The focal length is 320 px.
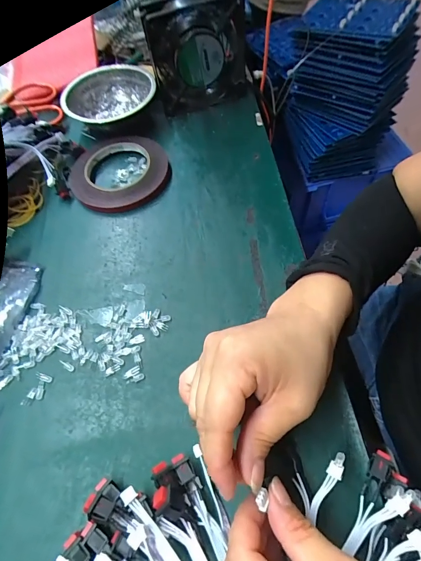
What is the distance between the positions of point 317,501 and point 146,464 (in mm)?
125

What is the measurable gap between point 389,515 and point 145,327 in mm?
225

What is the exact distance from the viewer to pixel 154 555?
0.649 ft

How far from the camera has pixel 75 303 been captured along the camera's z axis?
1.047 feet

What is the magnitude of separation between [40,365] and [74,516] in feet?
0.408

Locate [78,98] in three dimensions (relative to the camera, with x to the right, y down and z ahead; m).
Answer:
(-0.188, -0.260, 0.453)

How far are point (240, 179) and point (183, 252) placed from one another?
12.6 centimetres

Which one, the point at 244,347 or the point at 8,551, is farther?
the point at 8,551

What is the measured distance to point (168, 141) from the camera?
43.0 centimetres

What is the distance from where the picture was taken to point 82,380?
0.923ft

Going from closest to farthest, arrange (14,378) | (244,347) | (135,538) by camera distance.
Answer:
(244,347) → (135,538) → (14,378)

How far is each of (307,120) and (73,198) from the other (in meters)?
0.604

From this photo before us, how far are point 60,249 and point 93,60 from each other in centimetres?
31.6

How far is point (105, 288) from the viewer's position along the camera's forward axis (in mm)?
326

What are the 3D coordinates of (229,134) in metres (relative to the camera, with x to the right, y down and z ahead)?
(0.025, -0.198, 0.431)

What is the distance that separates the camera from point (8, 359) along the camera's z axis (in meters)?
0.292

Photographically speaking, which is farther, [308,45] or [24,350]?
[308,45]

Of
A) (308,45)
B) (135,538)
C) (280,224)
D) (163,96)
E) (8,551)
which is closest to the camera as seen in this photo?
(135,538)

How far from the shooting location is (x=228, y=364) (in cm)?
17.2

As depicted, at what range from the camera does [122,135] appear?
436mm

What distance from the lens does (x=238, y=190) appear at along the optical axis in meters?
0.382

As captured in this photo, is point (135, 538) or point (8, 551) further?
point (8, 551)

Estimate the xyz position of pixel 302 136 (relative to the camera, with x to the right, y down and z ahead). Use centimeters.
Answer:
(22.8, -35.7, 78.6)
